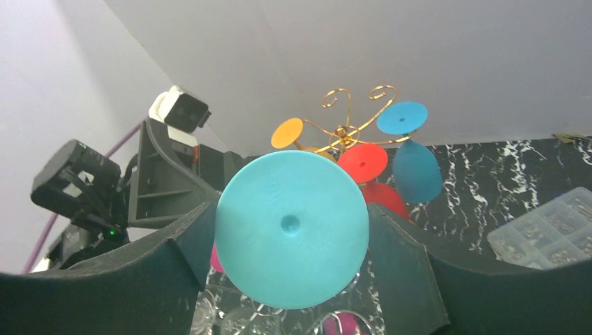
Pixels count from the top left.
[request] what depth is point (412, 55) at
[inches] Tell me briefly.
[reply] Point (412, 55) is at a depth of 26.4 in.
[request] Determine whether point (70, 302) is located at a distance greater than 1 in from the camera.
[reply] yes
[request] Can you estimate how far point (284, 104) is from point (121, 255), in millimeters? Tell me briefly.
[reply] Taking depth into account, point (121, 255) and point (284, 104) are 859 mm apart.
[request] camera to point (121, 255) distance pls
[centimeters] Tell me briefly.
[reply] The depth of point (121, 255) is 8.4 cm.
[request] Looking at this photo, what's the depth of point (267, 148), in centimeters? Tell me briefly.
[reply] Relative to the camera, point (267, 148) sits at a depth of 110.9 cm.
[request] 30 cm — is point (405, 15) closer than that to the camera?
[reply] no
